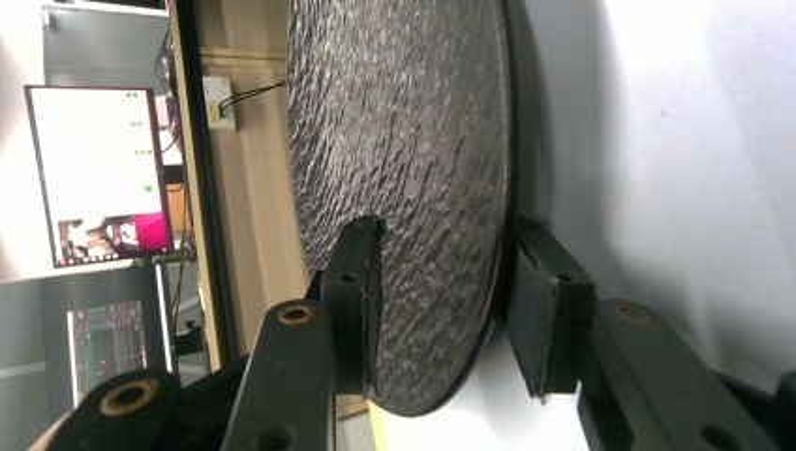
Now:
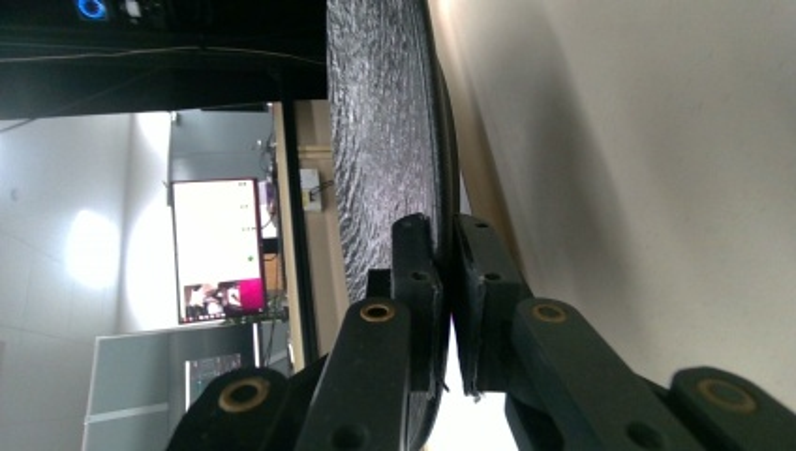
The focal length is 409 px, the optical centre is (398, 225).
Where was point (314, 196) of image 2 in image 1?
[225, 111]
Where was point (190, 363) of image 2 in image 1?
[73, 314]
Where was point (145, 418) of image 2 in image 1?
[18, 380]
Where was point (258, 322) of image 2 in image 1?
[161, 264]
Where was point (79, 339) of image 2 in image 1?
out of view
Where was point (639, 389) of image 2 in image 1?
on the gripper
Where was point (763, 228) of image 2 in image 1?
out of view
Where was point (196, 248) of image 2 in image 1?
[72, 175]
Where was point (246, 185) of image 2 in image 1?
[138, 96]
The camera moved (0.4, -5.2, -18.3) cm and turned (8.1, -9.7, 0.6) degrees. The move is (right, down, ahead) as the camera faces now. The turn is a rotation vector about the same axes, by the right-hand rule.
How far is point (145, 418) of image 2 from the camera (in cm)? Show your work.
Match in image 1: (18, 380)
Lens distortion: small
With the camera's turn undone = (18, 380) rotated by (-8.1, 9.7, -0.6) degrees = (114, 428)
Shift in x = 114 - 145 = -31 px
Pixels from centre = 114 - 398 = -284 px
Depth = (focal length · move right - pixels from centre · move ahead) / shift = (409 · 0.4 - (-284) · (-18.3)) / (-31) = (163.6 - 5197.2) / (-31) = -5033.6 / (-31) = 162.4 cm
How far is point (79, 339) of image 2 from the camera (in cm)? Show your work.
Match in image 1: out of view, so can't triangulate
Depth by eye ≈ 296.0 cm
